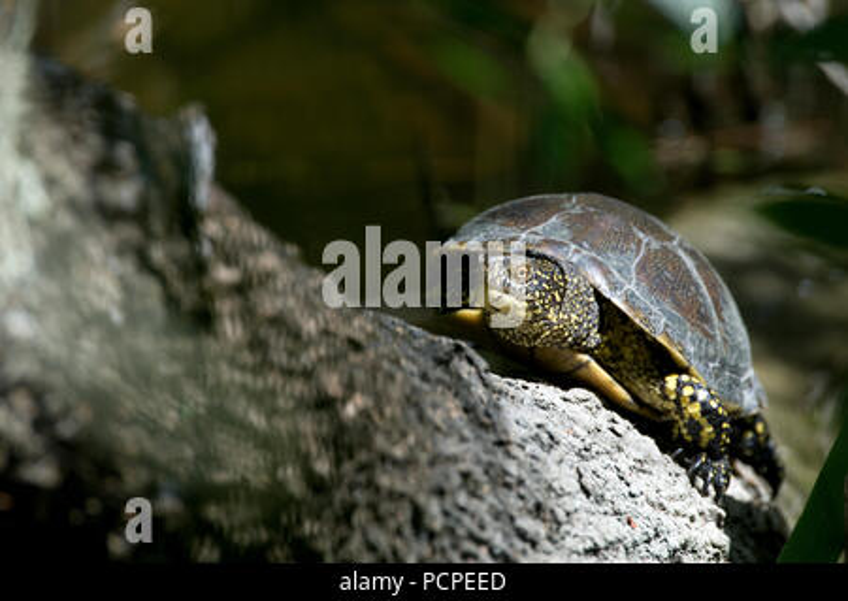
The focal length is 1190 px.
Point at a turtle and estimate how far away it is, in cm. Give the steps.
Position in the image: (622, 323)
Edges: (483, 213), (781, 466)
Apparent size = √((781 - 483)² + (466 - 213)²) = 391 px
True size ≈ 13.0 cm
Distance = focal length × true size / apparent size = 1190 × 13.0 / 391 = 39.6 cm
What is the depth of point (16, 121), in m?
0.47
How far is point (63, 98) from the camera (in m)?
0.48
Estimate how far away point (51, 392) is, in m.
0.42
